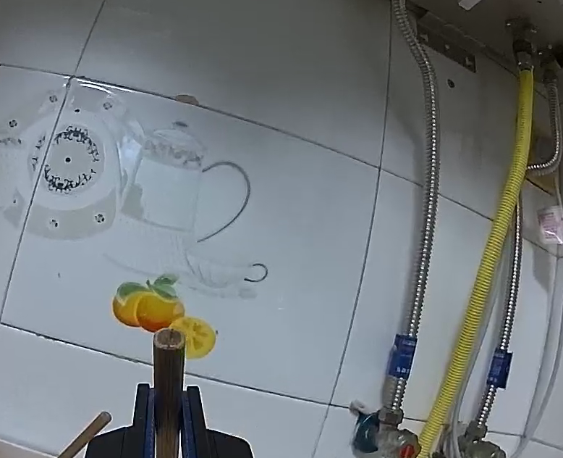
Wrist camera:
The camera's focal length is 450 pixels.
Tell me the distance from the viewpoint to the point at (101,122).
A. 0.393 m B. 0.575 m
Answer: A. 0.393 m
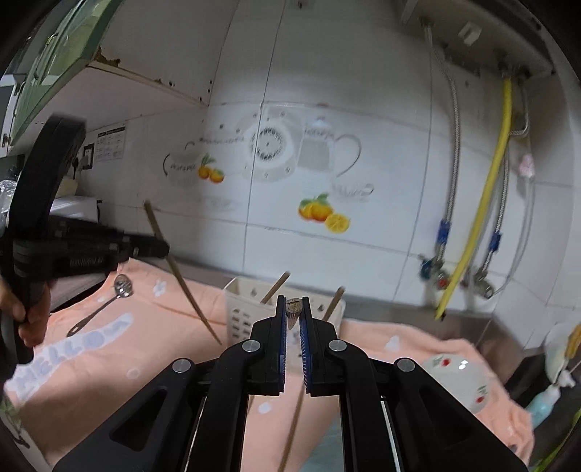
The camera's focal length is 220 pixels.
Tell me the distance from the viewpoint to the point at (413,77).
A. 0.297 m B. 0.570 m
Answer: A. 0.297 m
